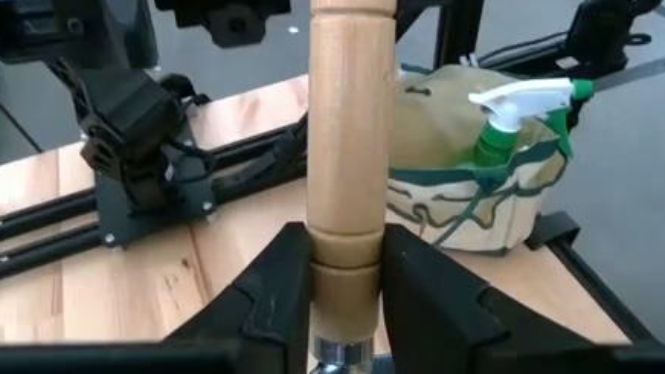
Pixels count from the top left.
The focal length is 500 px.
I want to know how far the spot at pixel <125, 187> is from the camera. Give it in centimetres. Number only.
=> 49.2
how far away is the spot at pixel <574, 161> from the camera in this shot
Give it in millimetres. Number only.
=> 1732
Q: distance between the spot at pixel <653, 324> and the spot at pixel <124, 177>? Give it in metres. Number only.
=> 1.395
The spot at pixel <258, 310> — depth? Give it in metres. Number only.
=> 0.068
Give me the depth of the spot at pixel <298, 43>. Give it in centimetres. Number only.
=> 232.8
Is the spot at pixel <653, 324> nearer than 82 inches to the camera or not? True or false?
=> True.
